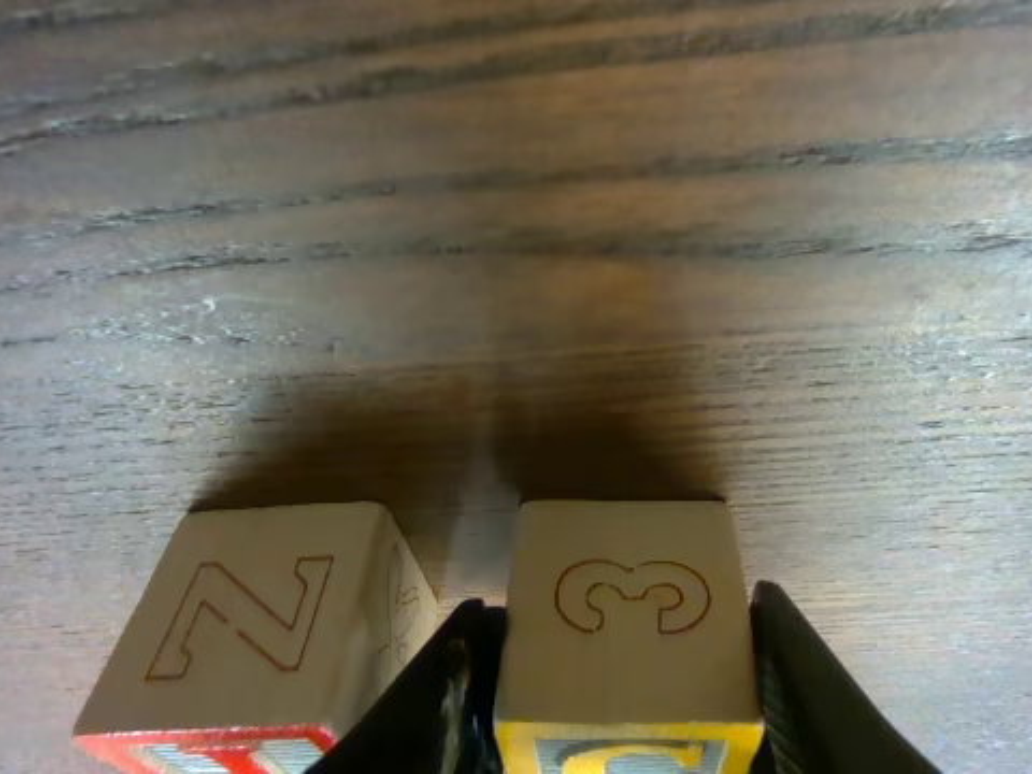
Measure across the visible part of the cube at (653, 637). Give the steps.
True size ≈ 2.8 cm
Endpoints: (508, 637), (751, 637)
Size in the image = 751 − 508 = 243 px
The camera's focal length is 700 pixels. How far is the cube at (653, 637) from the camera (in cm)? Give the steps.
Depth = focal length × true size / size in the image = 700 × 2.8 / 243 = 8.1 cm
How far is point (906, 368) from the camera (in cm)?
7.9
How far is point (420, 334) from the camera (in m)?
0.076
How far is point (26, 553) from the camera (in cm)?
10.6
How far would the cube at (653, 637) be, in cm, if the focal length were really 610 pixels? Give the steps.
Depth = focal length × true size / size in the image = 610 × 2.8 / 243 = 7.0 cm
